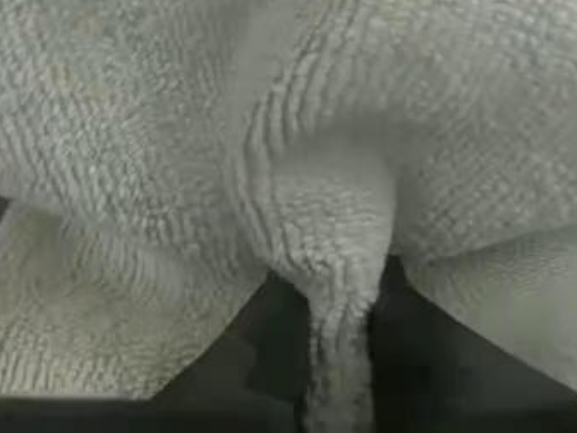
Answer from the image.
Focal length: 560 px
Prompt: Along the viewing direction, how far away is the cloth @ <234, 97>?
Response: Roughly 9.7cm from the viewpoint.

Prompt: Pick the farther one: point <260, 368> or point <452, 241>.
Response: Point <452, 241>.

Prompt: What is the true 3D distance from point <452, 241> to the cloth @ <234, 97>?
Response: The distance is about 4.8cm.

